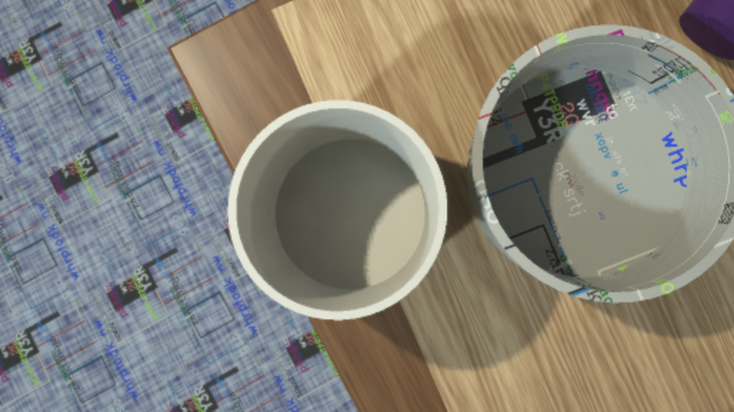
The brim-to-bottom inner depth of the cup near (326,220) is 72 millimeters.
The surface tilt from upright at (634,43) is 5 degrees.
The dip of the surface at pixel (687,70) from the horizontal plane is 86 degrees.
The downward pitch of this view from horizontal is 87 degrees.
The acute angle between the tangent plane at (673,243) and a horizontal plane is 86 degrees.
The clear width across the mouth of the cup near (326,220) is 70 millimeters.
